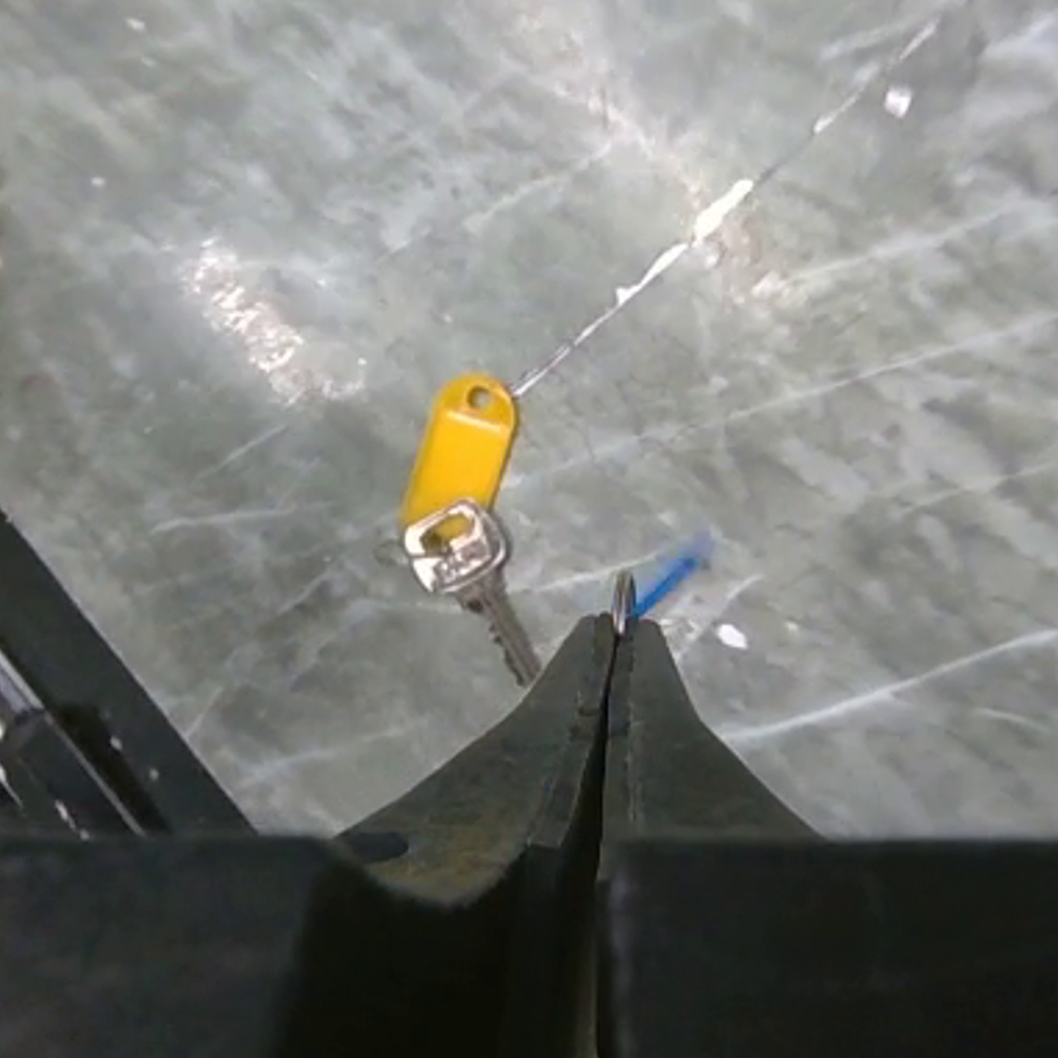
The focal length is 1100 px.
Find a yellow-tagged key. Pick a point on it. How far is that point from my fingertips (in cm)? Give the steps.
Where the fingertips would meet: pixel (614, 644), depth ≈ 14.9 cm
Yellow-tagged key: pixel (470, 431), depth ≈ 28.4 cm
Forward = object depth - fingertip depth = 28.4 - 14.9 = 13.5 cm
Right of the fingertips ≈ -4.2 cm
Down from the fingertips ≈ -3.8 cm
Straight-line distance = √(forward² + right² + down²) = √(13.5² + (-4.2)² + (-3.8)²) = 14.6 cm
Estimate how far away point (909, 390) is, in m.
0.276
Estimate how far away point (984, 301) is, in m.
0.274
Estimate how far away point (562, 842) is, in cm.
7.7
